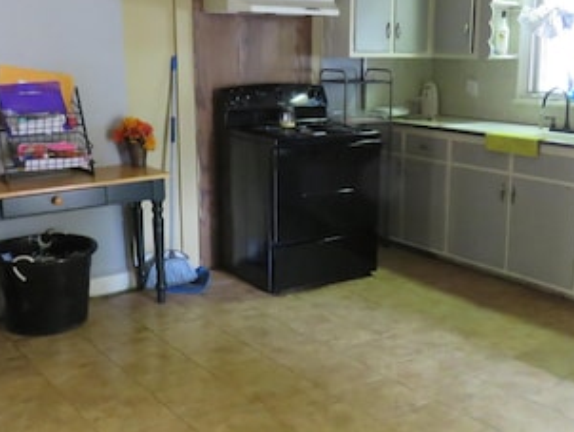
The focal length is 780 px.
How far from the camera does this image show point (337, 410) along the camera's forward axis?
3155mm

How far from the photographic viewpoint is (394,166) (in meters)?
5.33

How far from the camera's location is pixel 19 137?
158 inches

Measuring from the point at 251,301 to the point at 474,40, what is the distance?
86.4 inches

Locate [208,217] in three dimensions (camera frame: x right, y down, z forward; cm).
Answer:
(-49, 1, 493)

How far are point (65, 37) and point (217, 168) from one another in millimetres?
1200

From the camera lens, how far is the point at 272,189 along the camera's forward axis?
433 cm

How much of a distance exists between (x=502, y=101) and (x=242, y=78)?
5.70 feet

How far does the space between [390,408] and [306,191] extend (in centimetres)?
162

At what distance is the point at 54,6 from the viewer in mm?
4105

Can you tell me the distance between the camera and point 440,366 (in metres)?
3.54

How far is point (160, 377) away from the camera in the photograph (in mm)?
3491

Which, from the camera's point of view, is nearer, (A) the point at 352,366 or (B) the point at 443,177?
(A) the point at 352,366

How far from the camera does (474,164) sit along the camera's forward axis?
470cm

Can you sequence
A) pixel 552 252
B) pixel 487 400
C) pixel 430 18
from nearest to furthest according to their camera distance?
pixel 487 400 → pixel 552 252 → pixel 430 18

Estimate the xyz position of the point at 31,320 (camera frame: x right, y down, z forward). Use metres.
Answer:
(-1.25, 0.51, 3.94)

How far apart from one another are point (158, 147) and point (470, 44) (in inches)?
82.0

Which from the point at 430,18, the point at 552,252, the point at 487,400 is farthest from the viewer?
the point at 430,18

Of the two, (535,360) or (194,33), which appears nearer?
(535,360)

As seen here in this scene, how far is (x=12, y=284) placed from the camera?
3.90m

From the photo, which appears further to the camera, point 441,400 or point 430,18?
point 430,18

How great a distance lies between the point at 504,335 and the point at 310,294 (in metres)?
1.18

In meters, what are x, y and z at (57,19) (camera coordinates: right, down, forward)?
(-1.18, -1.02, 4.13)
